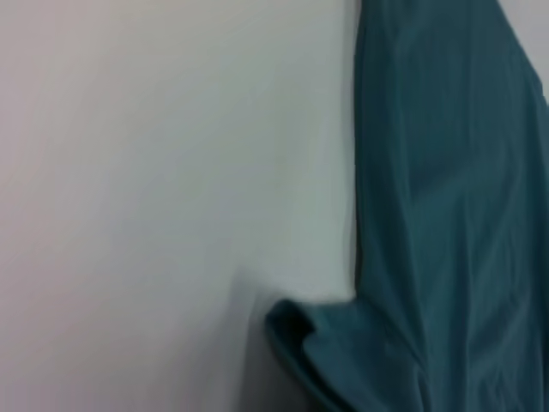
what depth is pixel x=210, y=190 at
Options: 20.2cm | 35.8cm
20.2cm
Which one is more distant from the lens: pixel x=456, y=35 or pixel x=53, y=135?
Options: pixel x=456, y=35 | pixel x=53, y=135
pixel x=456, y=35
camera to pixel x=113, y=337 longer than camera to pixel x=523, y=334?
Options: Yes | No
No
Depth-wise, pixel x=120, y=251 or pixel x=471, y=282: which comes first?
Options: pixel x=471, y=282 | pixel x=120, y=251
pixel x=120, y=251
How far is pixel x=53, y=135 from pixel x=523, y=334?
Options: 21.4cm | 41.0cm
41.0cm
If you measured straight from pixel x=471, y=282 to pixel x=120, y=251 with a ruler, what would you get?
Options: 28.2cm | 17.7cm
28.2cm
